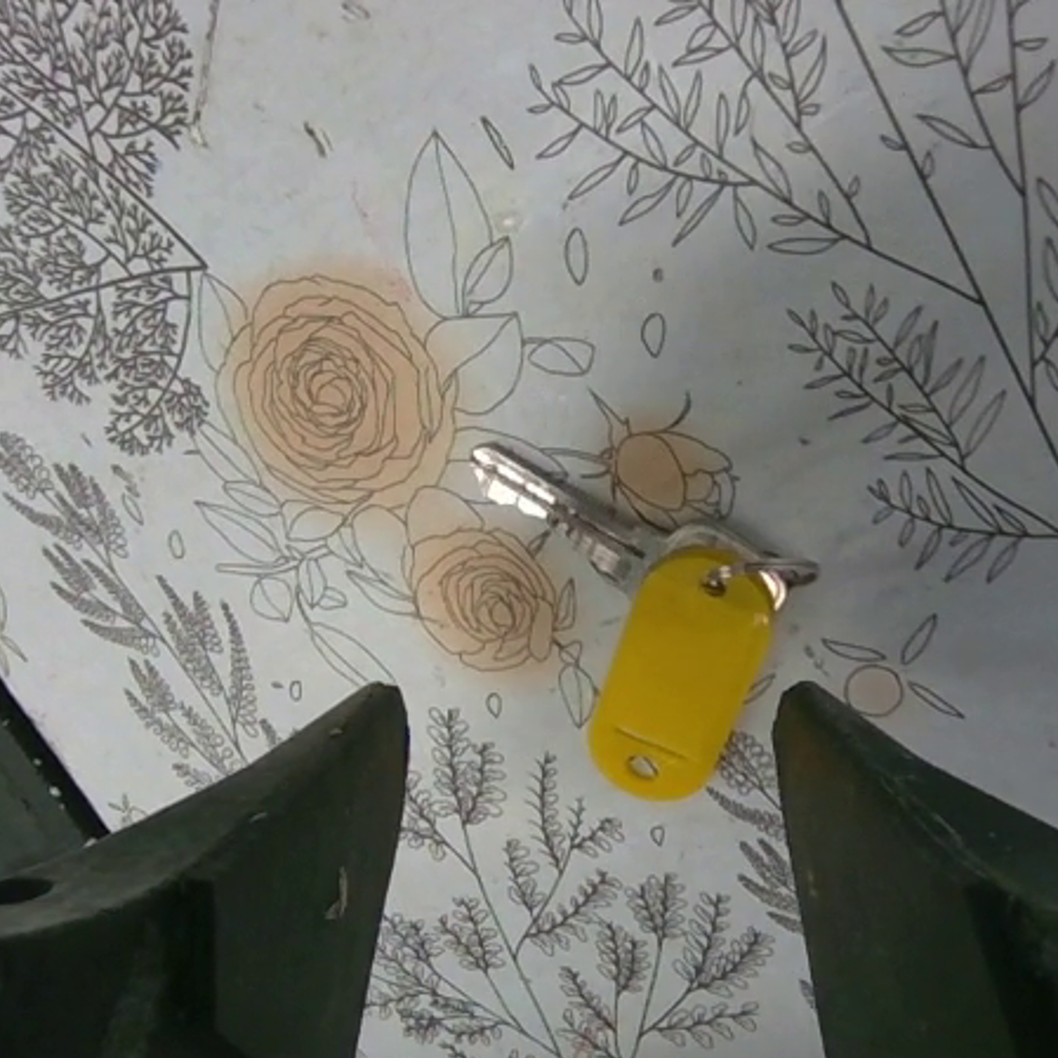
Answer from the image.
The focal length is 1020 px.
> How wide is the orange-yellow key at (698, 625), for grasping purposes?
2.2 cm.
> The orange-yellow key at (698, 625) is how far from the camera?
16.0 cm.
